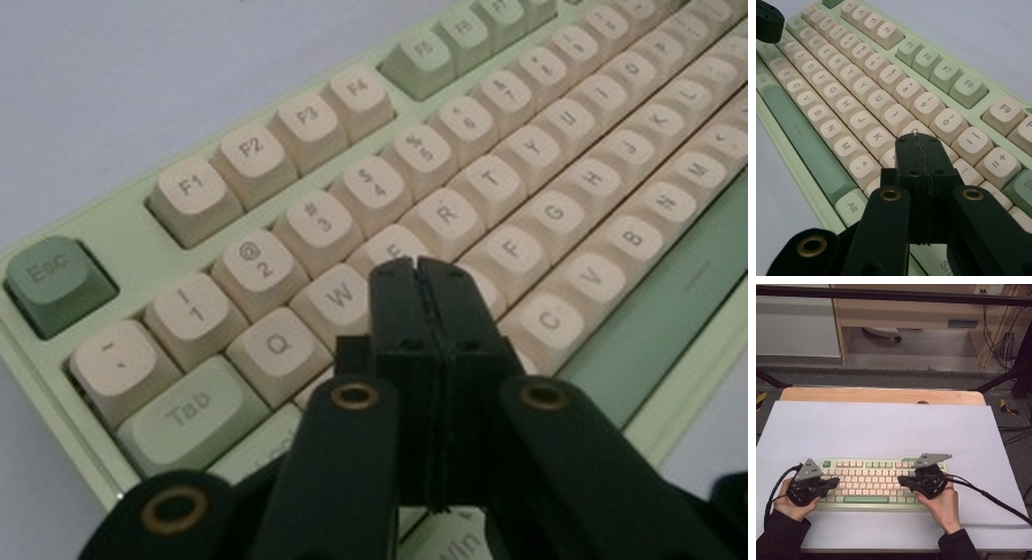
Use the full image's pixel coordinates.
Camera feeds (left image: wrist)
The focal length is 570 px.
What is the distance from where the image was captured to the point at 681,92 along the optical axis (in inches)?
7.42

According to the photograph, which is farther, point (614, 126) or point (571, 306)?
point (614, 126)

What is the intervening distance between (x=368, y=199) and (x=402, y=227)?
12 mm

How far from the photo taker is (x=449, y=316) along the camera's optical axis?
8.2 cm

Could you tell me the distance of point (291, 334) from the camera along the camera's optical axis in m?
0.128

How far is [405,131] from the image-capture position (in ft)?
0.522

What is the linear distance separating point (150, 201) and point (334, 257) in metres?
0.050

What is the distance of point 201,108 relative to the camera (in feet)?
0.684

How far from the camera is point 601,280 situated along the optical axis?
0.477 feet

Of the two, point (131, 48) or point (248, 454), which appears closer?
point (248, 454)

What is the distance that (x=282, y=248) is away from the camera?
0.136 meters

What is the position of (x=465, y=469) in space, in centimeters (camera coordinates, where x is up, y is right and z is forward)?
(-2.5, 1.2, 7.6)

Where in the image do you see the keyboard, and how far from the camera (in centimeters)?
[584,157], 17.3 centimeters

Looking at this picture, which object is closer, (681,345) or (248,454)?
(248,454)

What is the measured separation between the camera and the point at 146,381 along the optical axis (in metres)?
0.118

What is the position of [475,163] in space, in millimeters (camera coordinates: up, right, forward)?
(33, 29, 161)

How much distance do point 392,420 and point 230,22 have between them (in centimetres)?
22.3

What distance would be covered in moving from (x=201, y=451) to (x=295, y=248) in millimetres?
53
